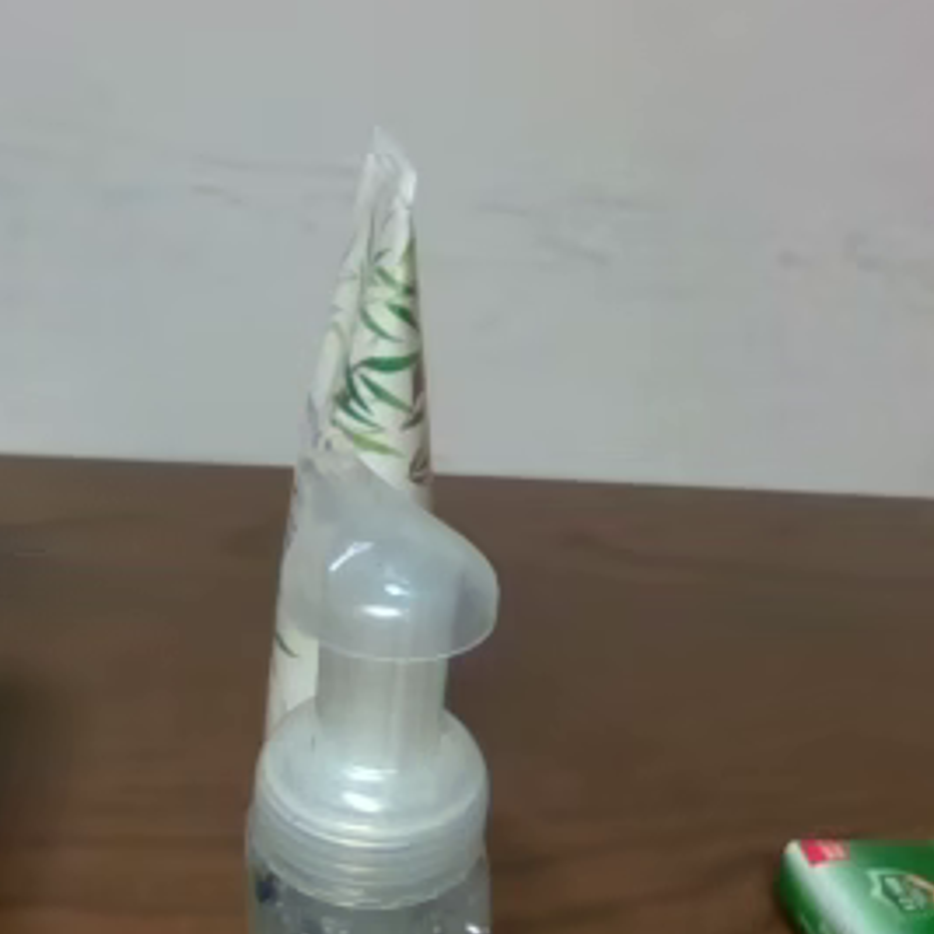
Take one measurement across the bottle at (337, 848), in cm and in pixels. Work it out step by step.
Actual size: about 4.1 cm
Opposite edges: (249, 847), (483, 852)
Apparent size = sqrt((483 - 249)^2 + (852 - 847)^2) = 234 px
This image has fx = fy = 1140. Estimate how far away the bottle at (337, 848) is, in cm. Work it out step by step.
Distance = focal length * actual size / apparent size = 1140 * 4.1 / 234 = 20.0 cm
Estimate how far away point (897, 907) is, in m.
0.320
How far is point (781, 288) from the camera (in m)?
0.580
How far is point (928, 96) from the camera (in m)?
0.536
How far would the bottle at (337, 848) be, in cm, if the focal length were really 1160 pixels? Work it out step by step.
Distance = focal length * actual size / apparent size = 1160 * 4.1 / 234 = 20.3 cm
